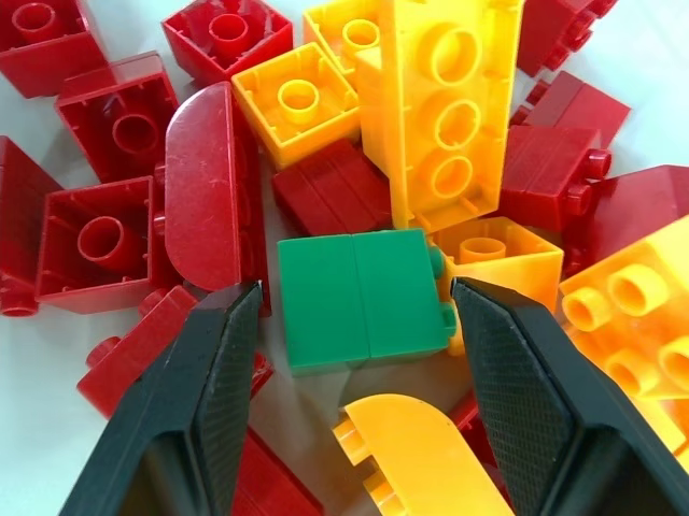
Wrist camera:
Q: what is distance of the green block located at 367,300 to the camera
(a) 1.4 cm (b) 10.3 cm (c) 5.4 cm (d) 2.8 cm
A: (b) 10.3 cm
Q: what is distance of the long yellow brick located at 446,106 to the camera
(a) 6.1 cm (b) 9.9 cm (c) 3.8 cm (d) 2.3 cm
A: (b) 9.9 cm
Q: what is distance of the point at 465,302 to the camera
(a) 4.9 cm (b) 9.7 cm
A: (b) 9.7 cm
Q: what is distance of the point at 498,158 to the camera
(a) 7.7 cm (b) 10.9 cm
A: (b) 10.9 cm
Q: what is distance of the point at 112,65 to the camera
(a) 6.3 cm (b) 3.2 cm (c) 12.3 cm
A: (c) 12.3 cm
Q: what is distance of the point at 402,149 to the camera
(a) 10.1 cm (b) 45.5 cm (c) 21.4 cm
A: (a) 10.1 cm
